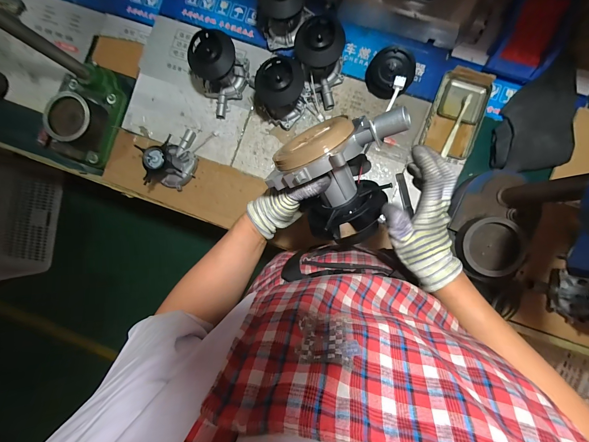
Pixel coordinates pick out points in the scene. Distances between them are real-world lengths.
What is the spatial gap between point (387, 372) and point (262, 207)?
0.759ft

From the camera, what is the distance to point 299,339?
0.19 m

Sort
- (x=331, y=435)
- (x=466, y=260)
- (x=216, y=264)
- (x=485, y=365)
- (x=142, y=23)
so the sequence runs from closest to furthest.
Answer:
(x=331, y=435) → (x=485, y=365) → (x=216, y=264) → (x=466, y=260) → (x=142, y=23)

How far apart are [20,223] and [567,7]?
95.90 inches

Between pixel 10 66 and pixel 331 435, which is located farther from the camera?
pixel 10 66

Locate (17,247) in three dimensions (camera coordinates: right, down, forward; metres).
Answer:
(-1.571, 0.149, 1.461)

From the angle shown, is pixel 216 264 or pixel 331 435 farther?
pixel 216 264

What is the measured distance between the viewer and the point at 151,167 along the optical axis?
59.8 cm

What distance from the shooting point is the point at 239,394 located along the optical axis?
0.15 m

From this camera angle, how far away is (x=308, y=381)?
0.16 m

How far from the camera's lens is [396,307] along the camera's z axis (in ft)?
0.85

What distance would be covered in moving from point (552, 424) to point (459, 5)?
76.1 cm

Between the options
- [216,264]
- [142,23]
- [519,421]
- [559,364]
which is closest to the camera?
[519,421]

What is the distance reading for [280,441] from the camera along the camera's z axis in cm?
13.5

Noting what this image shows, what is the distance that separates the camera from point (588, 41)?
578 millimetres

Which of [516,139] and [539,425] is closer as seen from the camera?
[539,425]

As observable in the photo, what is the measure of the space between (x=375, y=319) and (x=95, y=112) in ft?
2.72

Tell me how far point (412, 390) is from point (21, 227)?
7.029ft

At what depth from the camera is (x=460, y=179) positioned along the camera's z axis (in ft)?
2.09

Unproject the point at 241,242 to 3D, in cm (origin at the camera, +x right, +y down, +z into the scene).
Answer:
(-7.3, 2.9, 35.2)

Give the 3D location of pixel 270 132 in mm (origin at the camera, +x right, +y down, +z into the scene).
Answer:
(-62, -234, 677)

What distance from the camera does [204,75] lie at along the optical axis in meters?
0.58

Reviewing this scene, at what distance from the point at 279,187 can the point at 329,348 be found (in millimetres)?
172
